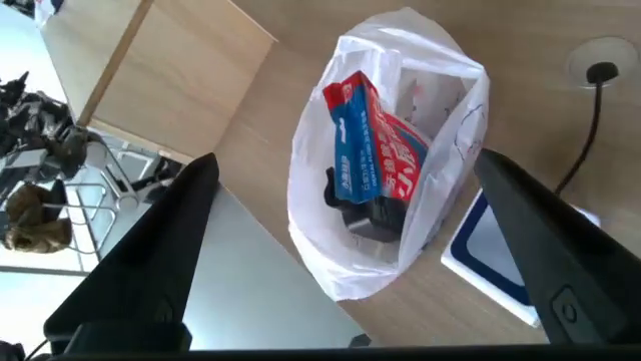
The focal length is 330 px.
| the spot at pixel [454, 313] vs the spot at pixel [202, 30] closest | spot at pixel [454, 313] |
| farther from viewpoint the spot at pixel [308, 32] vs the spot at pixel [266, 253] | spot at pixel [266, 253] |
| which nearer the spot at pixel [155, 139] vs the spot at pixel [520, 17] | spot at pixel [520, 17] |
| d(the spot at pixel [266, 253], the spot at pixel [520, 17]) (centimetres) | 137.4 |
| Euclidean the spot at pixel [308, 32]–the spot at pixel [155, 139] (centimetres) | 39.2 |
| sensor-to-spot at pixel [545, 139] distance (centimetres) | 36.1 |
